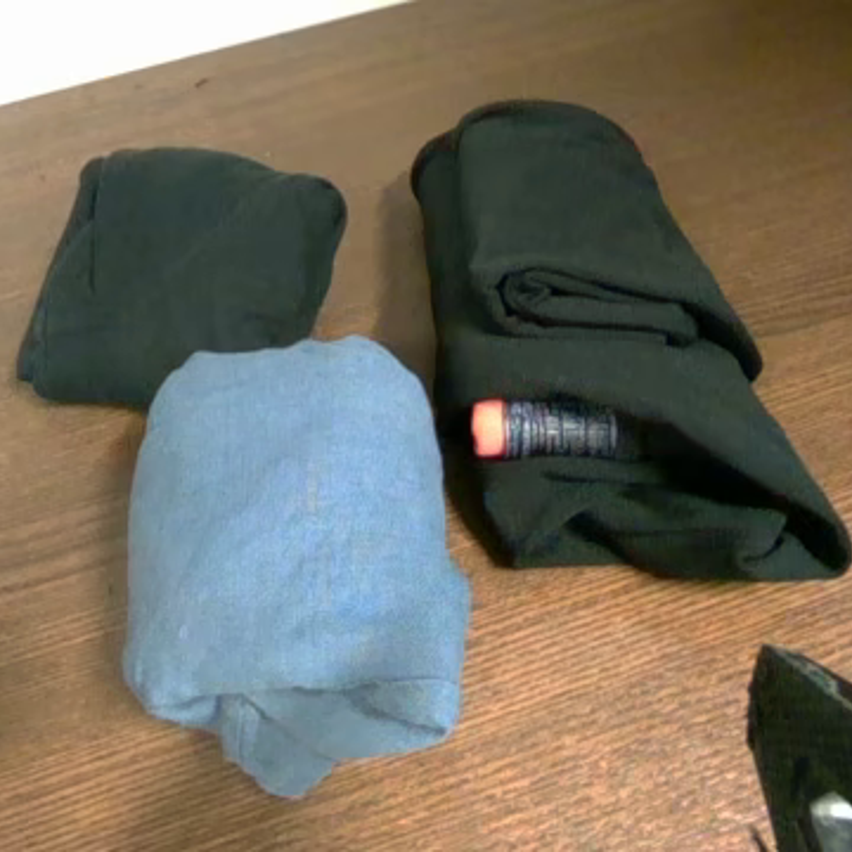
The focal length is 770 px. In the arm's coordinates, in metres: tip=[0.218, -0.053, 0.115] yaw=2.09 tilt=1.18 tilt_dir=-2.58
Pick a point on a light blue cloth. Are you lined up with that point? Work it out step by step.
Light blue cloth: at (297, 623)
Where the gripper would land if lowered straight down: below the image
Gap right in the image ≈ -0.015 m
Gap up in the image ≈ 0.050 m
Image right, in the arm's axes = (cos(yaw), sin(yaw)) = (cos(2.09), sin(2.09)) = (-0.496, 0.868)
Image up, in the arm's axes = (-sin(yaw), cos(yaw)) = (-0.868, -0.496)
Move = gap right * image right + gap up * image up = -0.015 * (-0.496, 0.868) + 0.050 * (-0.868, -0.496) = (-0.036, -0.038) m
New position = tip + move = (0.218, -0.053) + (-0.036, -0.038) = (0.182, -0.091) m
Distance to move = sqrt((-0.036)^2 + (-0.038)^2) = 0.052 m
Lined up (within 0.02 m)? 0.052 >= 0.02, so no
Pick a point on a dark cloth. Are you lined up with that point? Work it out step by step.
Dark cloth: at (581, 308)
Where the gripper would land if lowered straight down: below the image
Gap right in the image ≈ 0.078 m
Gap up in the image ≈ 0.165 m
Image right, in the arm's axes = (cos(yaw), sin(yaw)) = (cos(2.09), sin(2.09)) = (-0.496, 0.868)
Image up, in the arm's axes = (-sin(yaw), cos(yaw)) = (-0.868, -0.496)
Move = gap right * image right + gap up * image up = 0.078 * (-0.496, 0.868) + 0.165 * (-0.868, -0.496) = (-0.182, -0.014) m
New position = tip + move = (0.218, -0.053) + (-0.182, -0.014) = (0.036, -0.067) m
Distance to move = sqrt((-0.182)^2 + (-0.014)^2) = 0.183 m
Lined up (within 0.02 m)? 0.183 >= 0.02, so no
